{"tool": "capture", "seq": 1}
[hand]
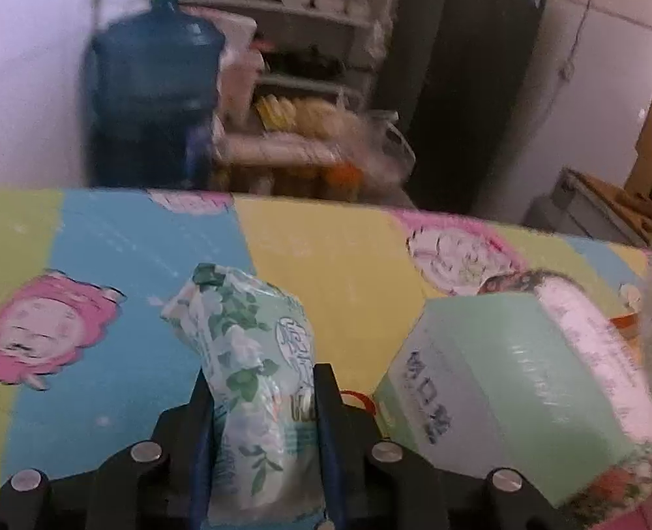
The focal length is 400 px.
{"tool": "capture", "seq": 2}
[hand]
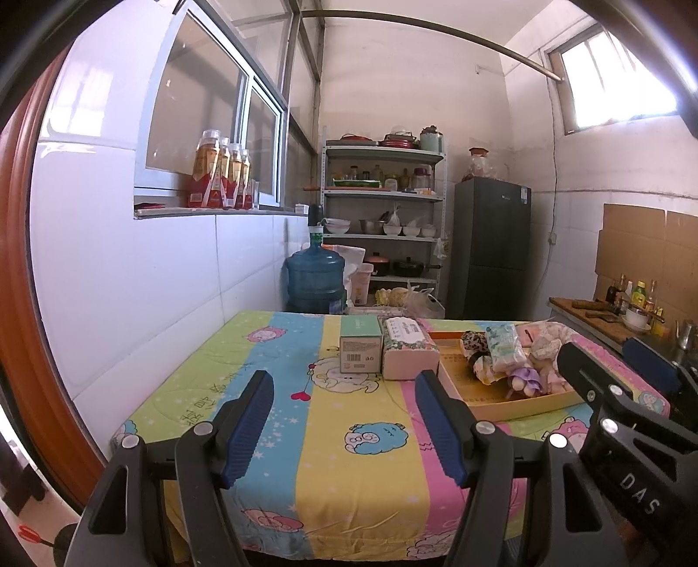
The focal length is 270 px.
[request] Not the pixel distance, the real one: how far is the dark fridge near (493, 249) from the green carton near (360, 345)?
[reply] Approx. 1.896 meters.
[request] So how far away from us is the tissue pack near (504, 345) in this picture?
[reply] Approx. 0.346 meters.
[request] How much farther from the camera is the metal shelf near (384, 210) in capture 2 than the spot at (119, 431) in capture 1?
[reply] 2.119 meters.
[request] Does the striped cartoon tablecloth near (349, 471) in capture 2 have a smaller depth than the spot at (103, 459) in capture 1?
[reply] No.
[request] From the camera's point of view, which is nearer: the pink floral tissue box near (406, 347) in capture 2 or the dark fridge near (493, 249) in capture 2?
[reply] The pink floral tissue box.
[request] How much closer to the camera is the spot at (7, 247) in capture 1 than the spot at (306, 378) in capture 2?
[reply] 0.205 meters.
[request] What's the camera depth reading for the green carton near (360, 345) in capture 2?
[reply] Approx. 0.400 meters.
